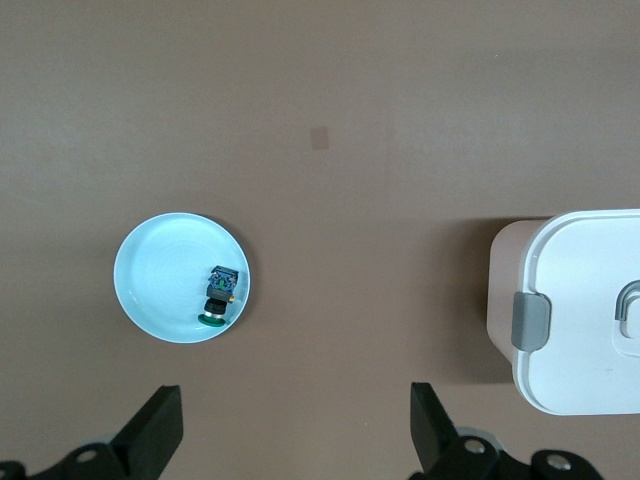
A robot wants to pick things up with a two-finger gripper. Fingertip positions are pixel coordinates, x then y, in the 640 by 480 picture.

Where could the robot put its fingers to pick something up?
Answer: [[199, 296], [230, 333]]

